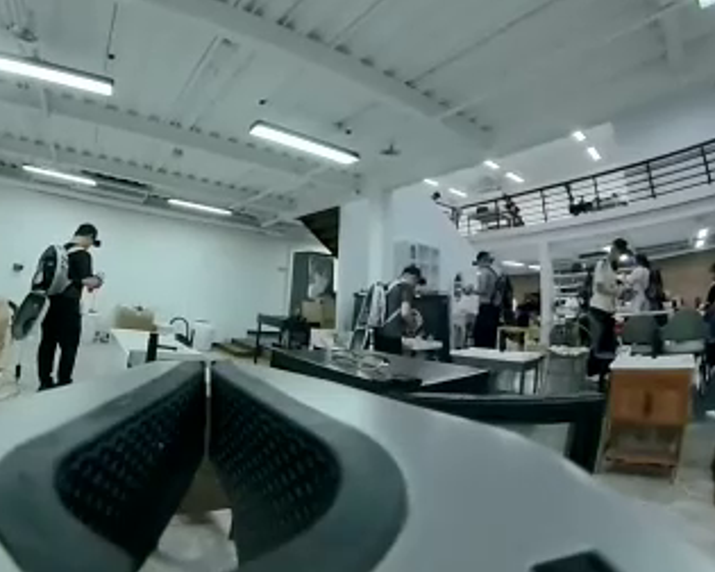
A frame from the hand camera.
> How far does the camera sit from point (196, 7)?
A: 0.74m
B: 1.45m
B
> Estimate the distance from the camera to point (30, 82).
A: 4.77m
B: 3.00m
C: 1.89m
C
> What distance separates point (398, 71) from the camera?
A: 2.54m
B: 3.62m
A
> Distance of point (450, 53) from the lens?
A: 4.50m
B: 8.64m
C: 2.35m
D: 16.59m
C
